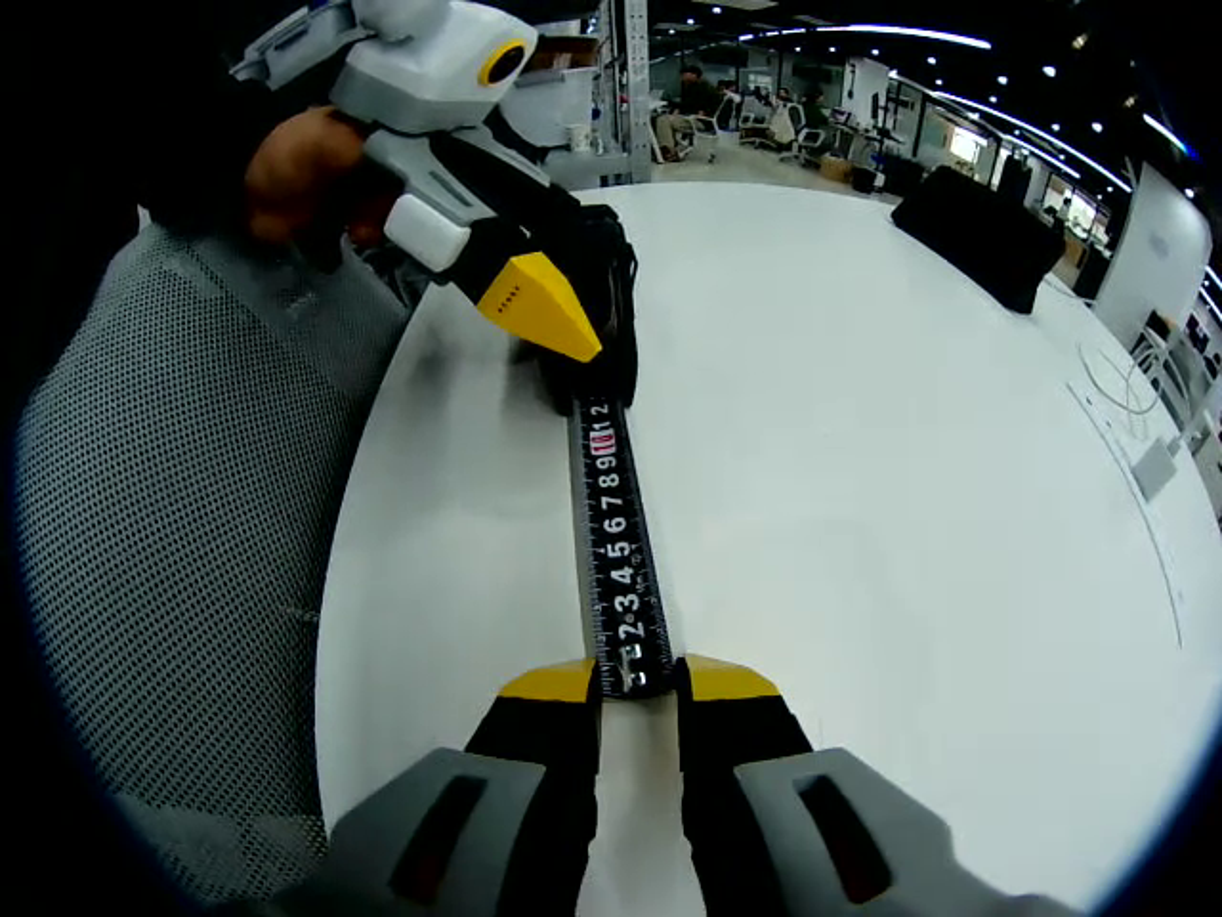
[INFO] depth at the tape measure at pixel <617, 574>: 13.2 cm
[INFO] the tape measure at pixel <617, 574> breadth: 2.5 cm
